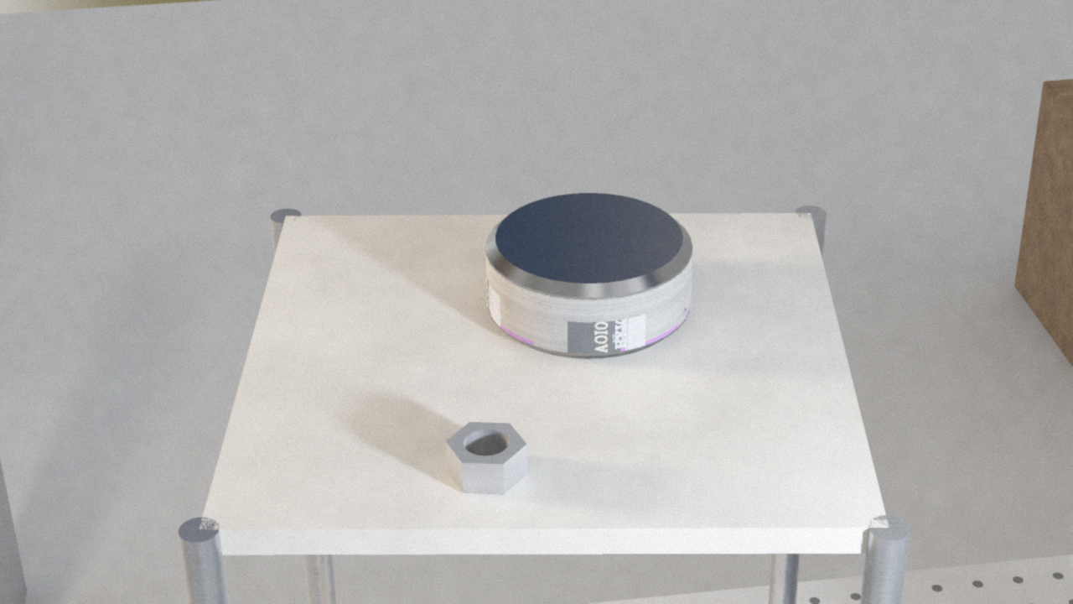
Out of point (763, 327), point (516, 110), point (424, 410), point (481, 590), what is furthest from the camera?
point (516, 110)

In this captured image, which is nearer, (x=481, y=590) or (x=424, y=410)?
(x=424, y=410)

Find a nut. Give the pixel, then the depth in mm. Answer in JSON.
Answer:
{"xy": [486, 457], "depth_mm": 648}

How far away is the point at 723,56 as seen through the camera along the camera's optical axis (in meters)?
4.833

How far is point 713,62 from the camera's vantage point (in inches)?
189.00

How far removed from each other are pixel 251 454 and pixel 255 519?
4.0 cm

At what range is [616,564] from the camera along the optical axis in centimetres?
302.1

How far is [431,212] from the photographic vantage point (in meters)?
4.097

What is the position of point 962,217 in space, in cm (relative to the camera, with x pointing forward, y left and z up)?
(404.3, -95.1, 18.8)

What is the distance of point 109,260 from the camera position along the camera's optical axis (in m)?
3.928

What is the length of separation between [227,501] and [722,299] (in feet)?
0.767

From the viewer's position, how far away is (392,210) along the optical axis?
4.106 meters

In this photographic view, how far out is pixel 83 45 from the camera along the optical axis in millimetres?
4955

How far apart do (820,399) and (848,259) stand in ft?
10.626

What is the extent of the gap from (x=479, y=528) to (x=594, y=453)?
0.061 metres

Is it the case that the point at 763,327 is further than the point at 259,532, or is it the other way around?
the point at 763,327

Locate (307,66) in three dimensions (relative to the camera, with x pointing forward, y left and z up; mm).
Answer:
(4812, 609, 624)

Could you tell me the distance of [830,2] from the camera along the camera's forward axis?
5.151m
